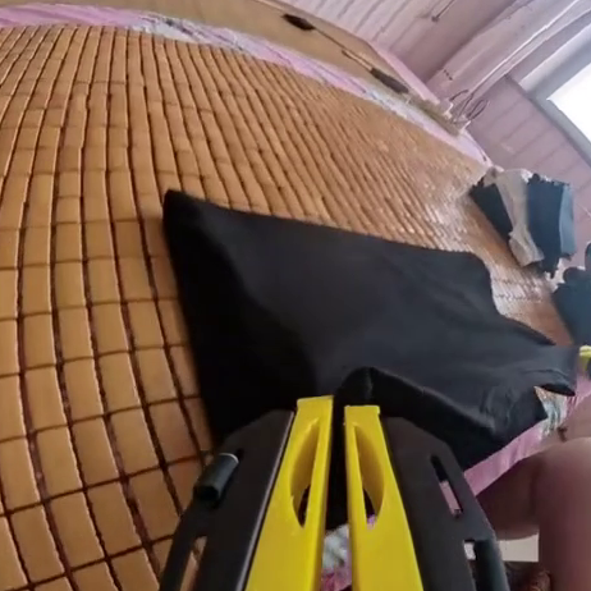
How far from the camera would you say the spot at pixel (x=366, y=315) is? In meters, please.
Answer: 0.40
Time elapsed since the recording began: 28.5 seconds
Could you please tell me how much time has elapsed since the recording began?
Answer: 28.5 seconds
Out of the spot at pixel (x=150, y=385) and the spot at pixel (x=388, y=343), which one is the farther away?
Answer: spot at pixel (x=388, y=343)
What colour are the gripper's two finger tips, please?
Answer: The gripper's finger tips are yellow.
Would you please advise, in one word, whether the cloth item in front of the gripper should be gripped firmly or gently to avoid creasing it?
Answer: Gently
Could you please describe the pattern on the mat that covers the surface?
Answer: The mat is made of many small rectangular tiles laid out in a grid.
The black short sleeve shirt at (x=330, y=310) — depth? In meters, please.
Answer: 0.37
